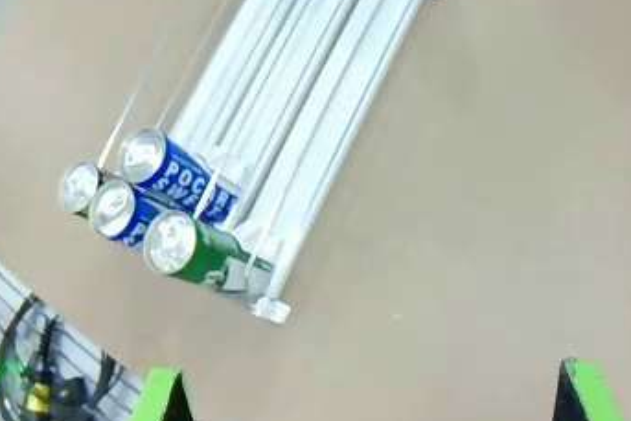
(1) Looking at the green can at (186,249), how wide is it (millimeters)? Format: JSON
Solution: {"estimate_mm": 45}
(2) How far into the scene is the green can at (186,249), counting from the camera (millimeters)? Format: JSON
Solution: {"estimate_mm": 503}
